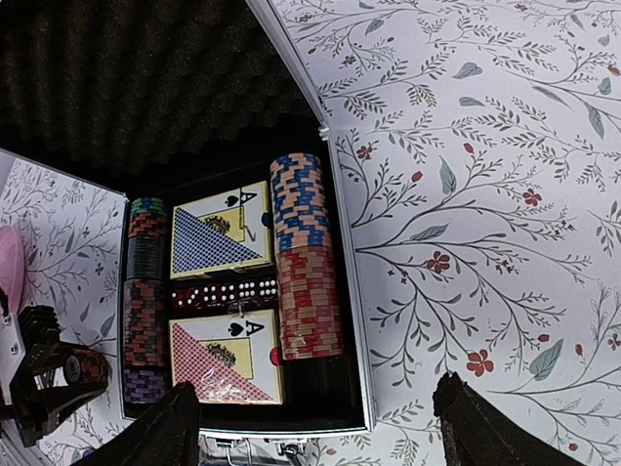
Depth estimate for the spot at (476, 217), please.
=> It's roughly 22.1 centimetres from the lens.
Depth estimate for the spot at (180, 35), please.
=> It's roughly 14.0 centimetres from the lens.
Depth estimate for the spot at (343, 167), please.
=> It's roughly 26.5 centimetres from the lens.
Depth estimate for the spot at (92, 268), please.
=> It's roughly 32.0 centimetres from the lens.
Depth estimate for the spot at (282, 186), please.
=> It's roughly 22.3 centimetres from the lens.
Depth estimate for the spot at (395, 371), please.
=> It's roughly 20.5 centimetres from the lens.
